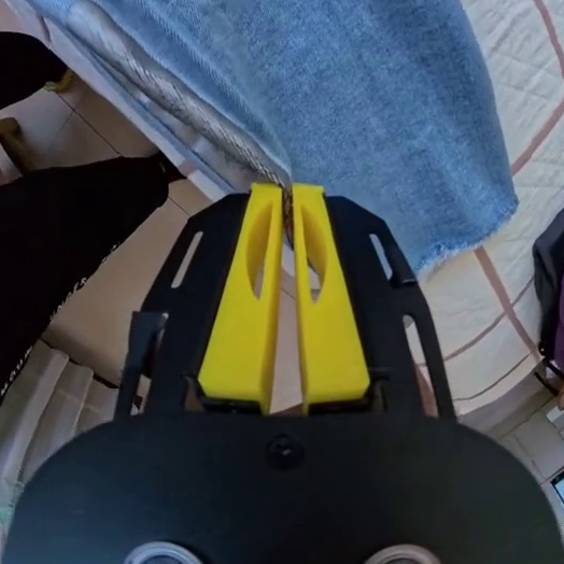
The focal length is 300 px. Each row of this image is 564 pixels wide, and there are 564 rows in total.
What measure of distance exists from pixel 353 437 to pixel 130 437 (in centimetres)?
4.2

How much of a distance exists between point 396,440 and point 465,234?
0.29 m

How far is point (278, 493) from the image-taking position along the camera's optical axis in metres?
0.05

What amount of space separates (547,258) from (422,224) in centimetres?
22.4

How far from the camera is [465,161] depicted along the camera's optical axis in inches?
8.99

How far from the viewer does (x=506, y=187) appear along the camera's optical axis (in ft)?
0.79

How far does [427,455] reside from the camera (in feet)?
0.16

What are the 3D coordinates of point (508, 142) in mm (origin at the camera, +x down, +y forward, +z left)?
(-133, 232, -234)

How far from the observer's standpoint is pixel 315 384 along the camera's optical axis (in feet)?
0.22

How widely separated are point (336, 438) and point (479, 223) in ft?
0.97

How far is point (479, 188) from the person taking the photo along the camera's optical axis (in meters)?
0.24

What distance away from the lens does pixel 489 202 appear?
9.89 inches

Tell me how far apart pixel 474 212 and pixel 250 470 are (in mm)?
303

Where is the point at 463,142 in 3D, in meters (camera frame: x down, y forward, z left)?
(-0.117, 0.216, -0.161)

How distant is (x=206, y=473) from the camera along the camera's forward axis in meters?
0.05

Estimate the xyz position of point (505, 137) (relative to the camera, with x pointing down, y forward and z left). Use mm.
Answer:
(-137, 229, -228)

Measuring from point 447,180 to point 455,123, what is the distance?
0.174 ft

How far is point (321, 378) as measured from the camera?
0.222ft
